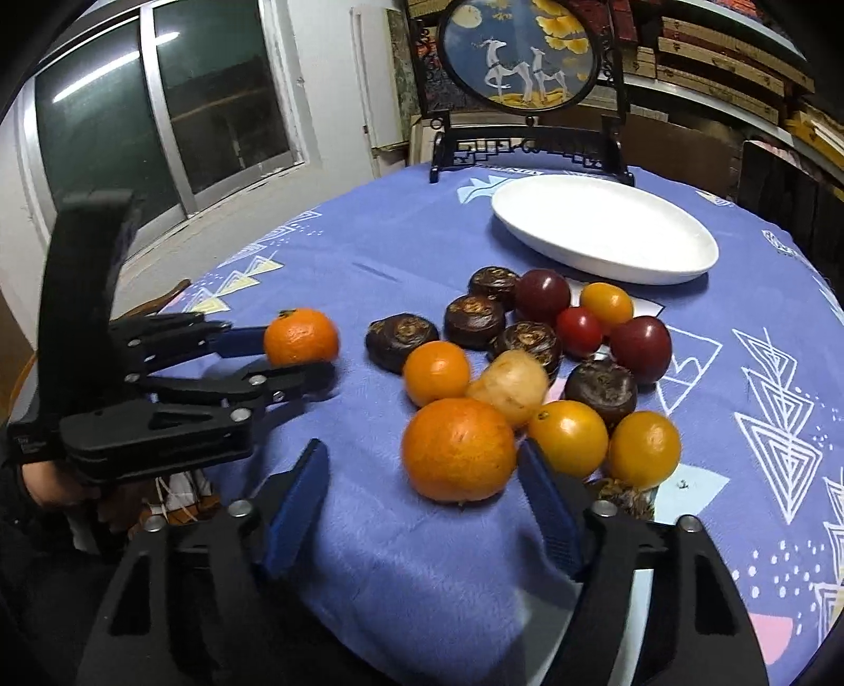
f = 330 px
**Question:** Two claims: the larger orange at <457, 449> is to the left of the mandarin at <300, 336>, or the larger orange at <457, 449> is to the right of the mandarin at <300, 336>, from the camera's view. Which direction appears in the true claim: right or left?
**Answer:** Right

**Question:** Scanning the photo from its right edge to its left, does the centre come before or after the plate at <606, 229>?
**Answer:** After

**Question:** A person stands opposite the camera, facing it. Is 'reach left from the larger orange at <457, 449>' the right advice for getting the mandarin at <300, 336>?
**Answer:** No

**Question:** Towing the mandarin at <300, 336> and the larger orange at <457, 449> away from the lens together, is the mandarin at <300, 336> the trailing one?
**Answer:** No

